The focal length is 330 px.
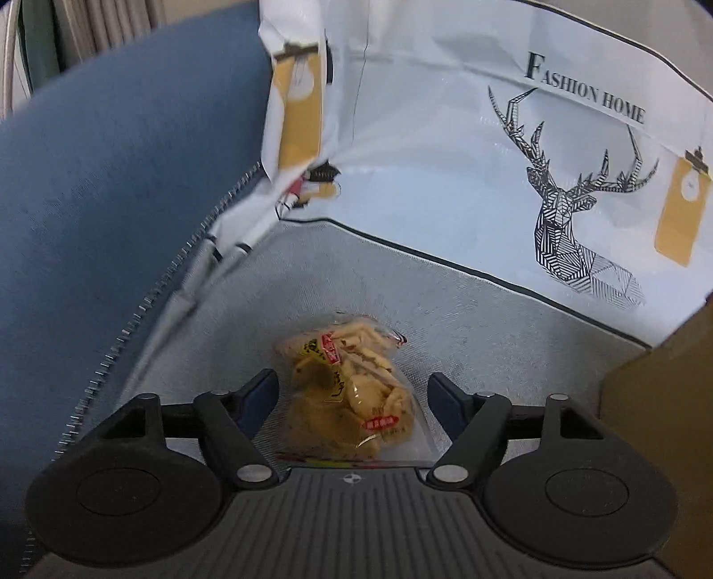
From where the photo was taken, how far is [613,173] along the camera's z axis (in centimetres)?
23.3

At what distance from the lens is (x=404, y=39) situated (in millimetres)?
243

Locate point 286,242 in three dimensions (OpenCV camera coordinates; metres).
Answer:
(-0.050, -0.042, 0.245)

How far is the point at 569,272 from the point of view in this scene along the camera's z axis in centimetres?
23.3

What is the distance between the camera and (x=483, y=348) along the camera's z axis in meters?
0.197

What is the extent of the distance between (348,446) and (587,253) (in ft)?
0.869

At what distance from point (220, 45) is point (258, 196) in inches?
5.18

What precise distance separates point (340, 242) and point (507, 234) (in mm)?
138

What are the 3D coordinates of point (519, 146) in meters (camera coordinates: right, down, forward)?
(0.157, -0.144, 0.263)

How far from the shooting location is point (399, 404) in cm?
13.0

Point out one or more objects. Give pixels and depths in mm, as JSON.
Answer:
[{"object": "cracker bag", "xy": [350, 392], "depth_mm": 132}]

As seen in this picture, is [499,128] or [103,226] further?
[499,128]

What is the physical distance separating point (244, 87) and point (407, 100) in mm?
159

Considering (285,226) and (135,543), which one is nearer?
(135,543)

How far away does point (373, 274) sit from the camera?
0.226 metres

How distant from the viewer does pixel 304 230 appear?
9.90 inches

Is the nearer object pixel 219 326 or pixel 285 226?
pixel 219 326

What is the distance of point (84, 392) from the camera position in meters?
0.135
